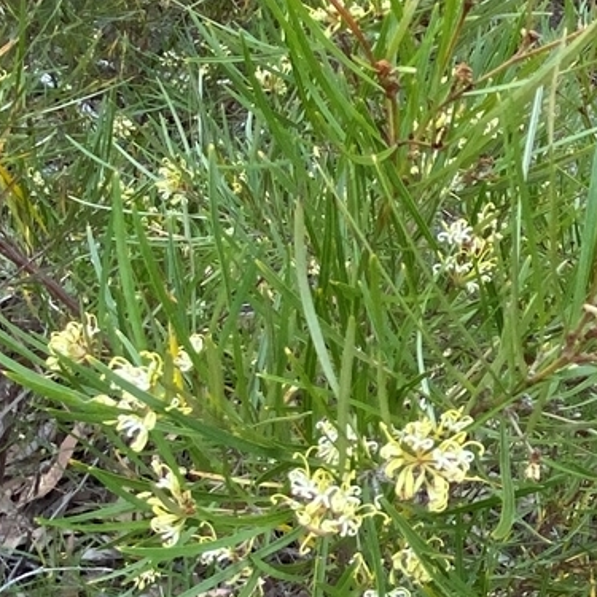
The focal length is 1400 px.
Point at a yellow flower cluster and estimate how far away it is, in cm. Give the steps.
Position in the image: (429, 457)
Edges: (395, 486), (468, 422)
Apparent size = √((468 - 395)² + (486 - 422)²) = 97 px
Physical size ≈ 4.4 cm
Depth = focal length · physical size / apparent size = 1400 · 4.4 / 97 = 63.5 cm
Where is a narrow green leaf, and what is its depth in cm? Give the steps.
Position in the image: (311, 300)
Edges: (293, 207), (338, 398)
Apparent size = √((338 - 293)² + (398 - 207)²) = 196 px
Physical size ≈ 8.2 cm
Depth = focal length · physical size / apparent size = 1400 · 8.2 / 196 = 58.6 cm
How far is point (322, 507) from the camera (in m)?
0.642
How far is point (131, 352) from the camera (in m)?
0.661
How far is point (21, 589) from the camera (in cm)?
126.3
